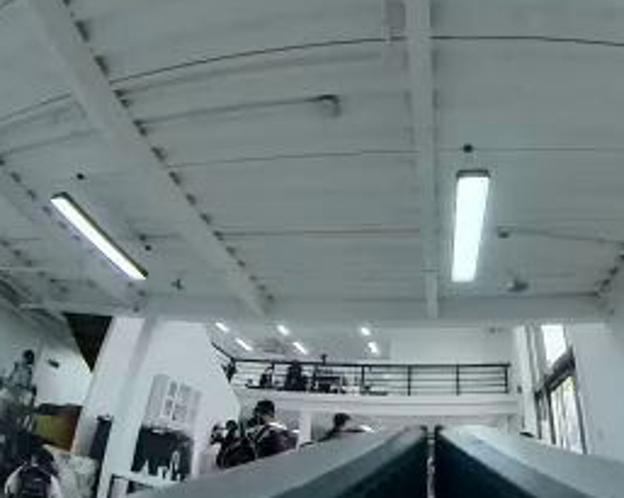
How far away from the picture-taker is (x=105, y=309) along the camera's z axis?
497.2cm

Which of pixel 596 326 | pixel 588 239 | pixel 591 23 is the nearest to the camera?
pixel 591 23

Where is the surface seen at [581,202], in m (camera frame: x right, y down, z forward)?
(1.925, -0.345, 2.152)

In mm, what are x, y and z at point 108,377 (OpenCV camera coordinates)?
(-2743, 1648, 4698)

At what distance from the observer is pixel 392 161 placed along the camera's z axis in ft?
7.42

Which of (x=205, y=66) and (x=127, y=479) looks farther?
(x=127, y=479)

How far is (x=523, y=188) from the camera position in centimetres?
218.5

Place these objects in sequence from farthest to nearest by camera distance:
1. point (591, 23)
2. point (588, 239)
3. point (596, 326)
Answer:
1. point (596, 326)
2. point (588, 239)
3. point (591, 23)

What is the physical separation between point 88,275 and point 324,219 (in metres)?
3.13

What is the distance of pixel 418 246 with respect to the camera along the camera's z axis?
296.1 cm

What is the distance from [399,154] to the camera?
2207 millimetres

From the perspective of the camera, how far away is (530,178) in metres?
2.10

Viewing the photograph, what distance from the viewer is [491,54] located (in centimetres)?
152.4

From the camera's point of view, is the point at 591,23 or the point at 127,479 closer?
the point at 591,23

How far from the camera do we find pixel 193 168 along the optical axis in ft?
8.83

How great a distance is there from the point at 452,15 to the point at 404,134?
76.3 centimetres

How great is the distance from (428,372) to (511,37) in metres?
6.53

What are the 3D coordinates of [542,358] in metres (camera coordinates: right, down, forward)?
(3.999, 2.031, 5.476)

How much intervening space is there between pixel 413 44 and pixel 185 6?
117.2 centimetres

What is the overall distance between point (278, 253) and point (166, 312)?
207.9 centimetres

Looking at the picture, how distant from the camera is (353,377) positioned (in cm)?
716.3

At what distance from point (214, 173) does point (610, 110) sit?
2641 mm

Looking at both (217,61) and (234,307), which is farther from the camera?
(234,307)
